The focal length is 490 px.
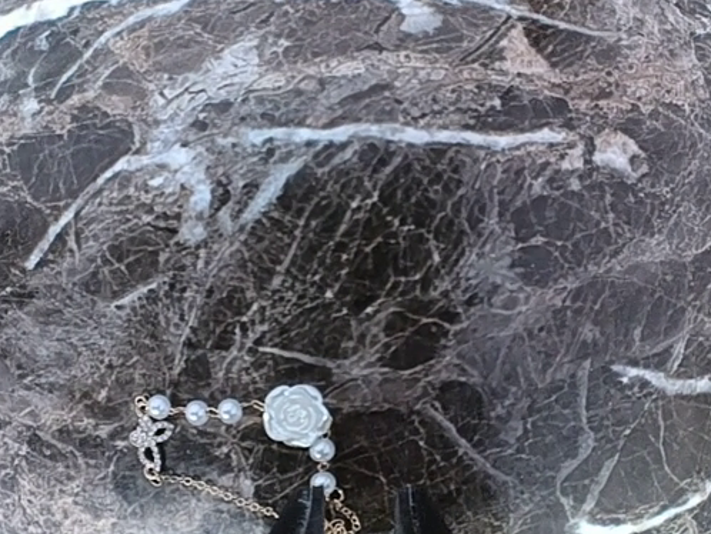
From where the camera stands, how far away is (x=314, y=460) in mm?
109

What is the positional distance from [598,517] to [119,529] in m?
0.128

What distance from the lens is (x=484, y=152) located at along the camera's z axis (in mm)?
113

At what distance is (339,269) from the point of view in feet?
0.365

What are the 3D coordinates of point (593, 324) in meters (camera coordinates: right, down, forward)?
(0.059, 0.015, 0.111)

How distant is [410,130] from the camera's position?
11.3 centimetres

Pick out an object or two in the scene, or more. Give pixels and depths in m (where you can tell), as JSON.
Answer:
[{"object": "bracelet", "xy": [294, 417]}, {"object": "dark marble table", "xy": [486, 200], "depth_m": 0.113}]

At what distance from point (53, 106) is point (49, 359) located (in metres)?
0.069

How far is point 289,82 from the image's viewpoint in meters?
0.114

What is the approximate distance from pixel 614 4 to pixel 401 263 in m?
0.101

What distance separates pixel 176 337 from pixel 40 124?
7.2cm

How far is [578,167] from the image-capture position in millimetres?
113

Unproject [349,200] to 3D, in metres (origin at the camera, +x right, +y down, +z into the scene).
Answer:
(-0.001, -0.015, 0.112)

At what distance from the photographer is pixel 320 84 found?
11.4 cm

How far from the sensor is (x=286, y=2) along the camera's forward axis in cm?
11.5
